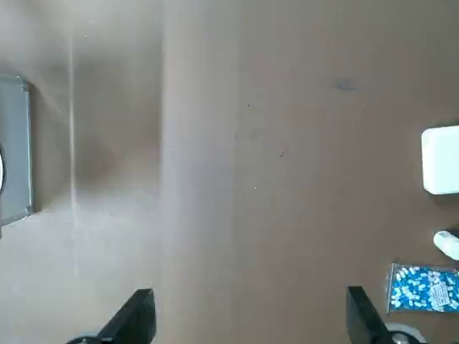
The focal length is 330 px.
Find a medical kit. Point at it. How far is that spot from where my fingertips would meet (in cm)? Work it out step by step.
Where the fingertips would meet: pixel (253, 290), depth ~ 15.6 cm
Medical kit: pixel (15, 154), depth ~ 54.5 cm
Ahead = object depth - fingertip depth = 54.5 - 15.6 = 38.9 cm
Right of the fingertips ~ -42.0 cm
Down from the fingertips ~ -9.0 cm
Distance = sqrt(ahead**2 + right**2 + down**2) = sqrt(38.9**2 + (-42.0)**2 + (-9.0)**2) = 58.0 cm
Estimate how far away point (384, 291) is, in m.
0.590
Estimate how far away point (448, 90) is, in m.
0.533
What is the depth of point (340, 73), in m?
0.537
